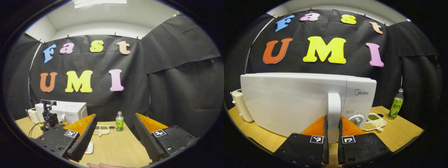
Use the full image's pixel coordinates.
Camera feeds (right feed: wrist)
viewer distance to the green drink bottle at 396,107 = 0.284m.
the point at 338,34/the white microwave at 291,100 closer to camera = The white microwave at 291,100.
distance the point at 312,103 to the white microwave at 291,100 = 0.047m.
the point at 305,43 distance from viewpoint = 0.498m.
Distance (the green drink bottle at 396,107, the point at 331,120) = 0.378m.
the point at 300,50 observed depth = 0.498m.
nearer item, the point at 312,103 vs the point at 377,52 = The point at 312,103.
